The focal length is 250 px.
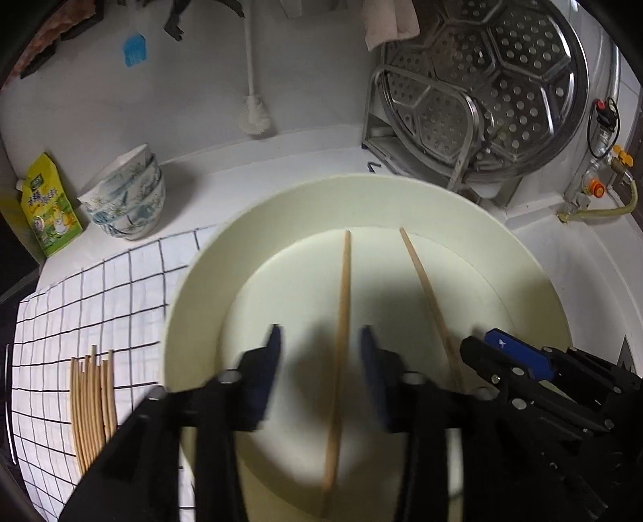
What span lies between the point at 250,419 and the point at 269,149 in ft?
1.276

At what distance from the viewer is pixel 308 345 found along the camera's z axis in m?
0.175

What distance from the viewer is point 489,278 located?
0.680 feet

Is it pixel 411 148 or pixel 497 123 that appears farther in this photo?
pixel 411 148

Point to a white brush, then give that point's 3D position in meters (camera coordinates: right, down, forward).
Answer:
[253,112], at (-0.098, -0.230, 0.297)

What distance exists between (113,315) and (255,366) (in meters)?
0.235

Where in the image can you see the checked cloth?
(80, 305)

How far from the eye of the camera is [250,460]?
0.122 m

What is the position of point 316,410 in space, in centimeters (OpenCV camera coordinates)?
(-0.3, 9.5, 14.6)

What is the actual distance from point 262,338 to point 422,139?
0.309 m

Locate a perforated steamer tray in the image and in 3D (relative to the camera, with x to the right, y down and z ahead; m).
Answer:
(482, 88), at (0.174, -0.195, 0.165)

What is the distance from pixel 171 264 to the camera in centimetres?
23.4

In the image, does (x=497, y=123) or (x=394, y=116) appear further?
(x=394, y=116)

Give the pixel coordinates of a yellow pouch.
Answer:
(50,209)

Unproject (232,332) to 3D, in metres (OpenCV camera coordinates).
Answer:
(-0.069, 0.049, 0.178)

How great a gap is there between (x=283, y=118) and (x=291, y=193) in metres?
0.232

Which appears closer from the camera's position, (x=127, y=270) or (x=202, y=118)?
(x=127, y=270)

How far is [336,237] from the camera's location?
23.5 centimetres

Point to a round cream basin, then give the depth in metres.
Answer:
(200, 264), 0.149 metres

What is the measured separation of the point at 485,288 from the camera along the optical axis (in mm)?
206

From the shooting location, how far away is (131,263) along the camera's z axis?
22.5 centimetres

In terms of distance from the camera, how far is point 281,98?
1.010 ft
